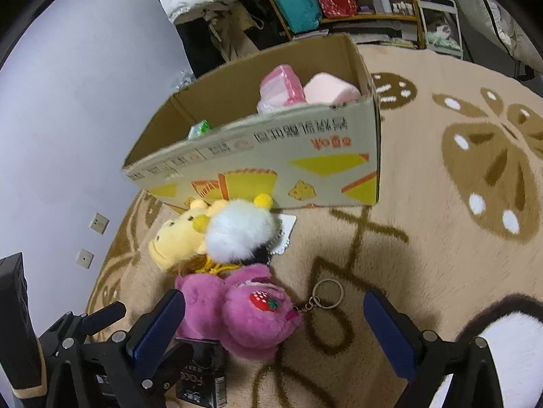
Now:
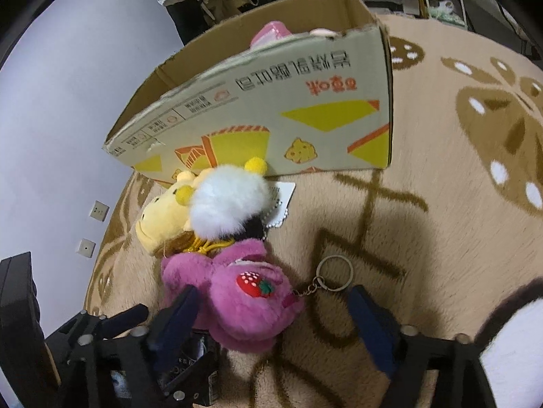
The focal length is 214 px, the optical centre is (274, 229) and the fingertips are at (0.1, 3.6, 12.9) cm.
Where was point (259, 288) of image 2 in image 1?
[268, 304]
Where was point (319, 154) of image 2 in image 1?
[317, 194]
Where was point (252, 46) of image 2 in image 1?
[262, 89]
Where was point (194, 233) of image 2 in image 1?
[206, 256]
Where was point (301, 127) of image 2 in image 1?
[304, 172]
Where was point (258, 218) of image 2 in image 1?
[264, 246]
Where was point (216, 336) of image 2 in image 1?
[226, 345]
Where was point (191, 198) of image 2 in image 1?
[207, 226]
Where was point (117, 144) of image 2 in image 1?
[137, 170]
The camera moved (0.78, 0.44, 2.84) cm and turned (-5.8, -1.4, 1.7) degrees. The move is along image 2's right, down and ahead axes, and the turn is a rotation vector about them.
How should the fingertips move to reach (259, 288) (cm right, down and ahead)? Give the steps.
Same point in image 1: (268, 304)
Lens distortion: small
With the camera's turn undone = (268, 304) rotated by (5.8, 1.4, -1.7) degrees = (275, 280)
Disparity in x = 275 − 259 = 16 px
Pixels from centre = 275 − 274 = 1 px
Depth = (focal length × move right − pixels from centre × move ahead) / disparity = (214 × 0.78 − 1 × 2.84) / 16 = (166.92 − 2.84) / 16 = 164.08 / 16 = 10.3 cm
Right of the camera = (x − centre x) × depth / focal length = (259 − 274) × 10.3 / 214 = -0.7 cm
Down from the camera = (y − centre y) × depth / focal length = (288 − 229) × 10.3 / 214 = 2.8 cm
From the fingertips = (right, down, depth) − fingertips = (-0.7, 2.8, 10.3) − (0.1, 3.6, 12.9) = (-0.8, -0.8, -2.6) cm
Between the fingers? maybe
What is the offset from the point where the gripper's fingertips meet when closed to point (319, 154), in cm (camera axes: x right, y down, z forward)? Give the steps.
Same point in image 1: (317, 194)
Lens distortion: too large to triangulate
Depth by eye ≈ 14.1 cm
Right of the camera ≈ 3.2 cm
Down from the camera ≈ -5.2 cm
From the fingertips = (right, down, depth) − fingertips = (3.2, -5.2, 14.1) − (0.1, 3.6, 12.9) = (3.1, -8.8, 1.2) cm
Between the fingers? no
